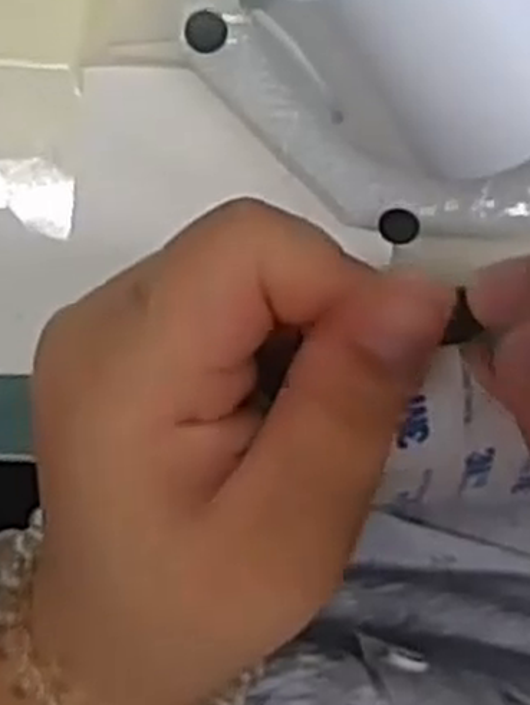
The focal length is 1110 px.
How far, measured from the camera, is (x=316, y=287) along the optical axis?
17.9 centimetres

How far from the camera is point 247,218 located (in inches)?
7.15

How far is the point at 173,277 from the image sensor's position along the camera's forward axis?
0.181 meters

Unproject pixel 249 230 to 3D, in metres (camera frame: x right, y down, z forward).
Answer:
(-0.002, -0.020, 0.181)

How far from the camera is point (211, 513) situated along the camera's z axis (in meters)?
0.189

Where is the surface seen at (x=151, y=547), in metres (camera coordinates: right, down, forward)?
(-0.018, 0.032, 0.193)

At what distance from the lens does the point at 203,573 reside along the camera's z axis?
192mm

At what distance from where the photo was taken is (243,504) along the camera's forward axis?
0.615ft

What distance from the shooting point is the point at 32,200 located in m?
0.302

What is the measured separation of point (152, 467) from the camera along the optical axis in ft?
0.615

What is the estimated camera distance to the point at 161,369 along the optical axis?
18.4 cm

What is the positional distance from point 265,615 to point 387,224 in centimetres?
11.0

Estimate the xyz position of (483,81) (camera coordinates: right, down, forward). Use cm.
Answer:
(3.8, -4.7, 18.5)
